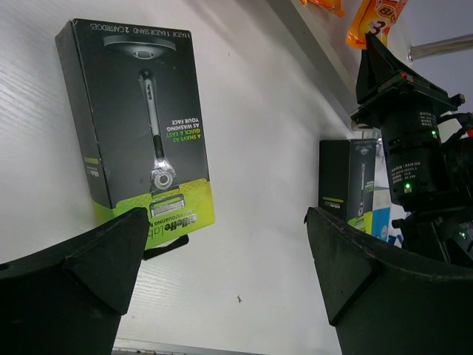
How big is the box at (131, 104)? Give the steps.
Real size ≈ 17.7 cm
Endpoints: (121, 23), (150, 247)
Size in the image = √((150 − 121)² + (247 − 23)²) = 226 px
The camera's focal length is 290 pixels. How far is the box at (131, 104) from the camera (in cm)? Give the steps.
Depth = focal length × real size ÷ size in the image = 290 × 17.7 ÷ 226 = 22.7 cm
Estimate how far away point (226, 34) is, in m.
0.340
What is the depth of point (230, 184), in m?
0.370
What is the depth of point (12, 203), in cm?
22.4
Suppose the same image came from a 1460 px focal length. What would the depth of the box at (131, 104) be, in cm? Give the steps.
Depth = focal length × real size ÷ size in the image = 1460 × 17.7 ÷ 226 = 114.3 cm
